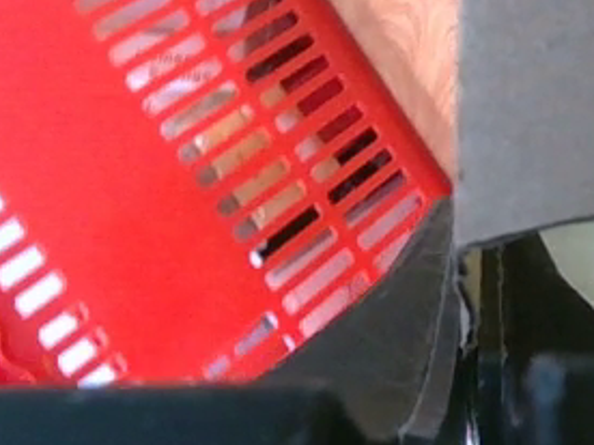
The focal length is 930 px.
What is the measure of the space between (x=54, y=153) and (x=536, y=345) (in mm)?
409

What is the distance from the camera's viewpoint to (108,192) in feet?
1.551

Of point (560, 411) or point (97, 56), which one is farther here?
point (97, 56)

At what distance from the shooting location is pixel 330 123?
1.638ft

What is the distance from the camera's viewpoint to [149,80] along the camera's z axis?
479mm

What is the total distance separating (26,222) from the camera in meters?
0.465

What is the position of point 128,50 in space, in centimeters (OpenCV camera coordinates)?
(-8.2, -8.7, 47.8)

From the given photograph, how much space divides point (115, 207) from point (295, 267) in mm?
94

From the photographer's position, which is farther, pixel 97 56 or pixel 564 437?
pixel 97 56

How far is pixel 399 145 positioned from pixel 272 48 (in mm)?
85

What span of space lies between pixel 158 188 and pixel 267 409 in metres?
0.447

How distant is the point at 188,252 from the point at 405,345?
397mm

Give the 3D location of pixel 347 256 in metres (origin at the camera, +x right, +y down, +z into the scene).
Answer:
(0.028, 0.018, 0.498)

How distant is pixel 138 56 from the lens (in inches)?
18.80

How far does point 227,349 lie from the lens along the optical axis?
0.482 metres

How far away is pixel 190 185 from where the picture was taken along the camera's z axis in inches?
18.93

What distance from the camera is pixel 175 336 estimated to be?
0.477 m

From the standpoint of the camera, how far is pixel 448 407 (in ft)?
0.246

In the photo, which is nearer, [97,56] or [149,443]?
[149,443]

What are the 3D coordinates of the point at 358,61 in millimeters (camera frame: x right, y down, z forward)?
(34, -88, 499)

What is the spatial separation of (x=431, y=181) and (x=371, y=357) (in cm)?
42.6
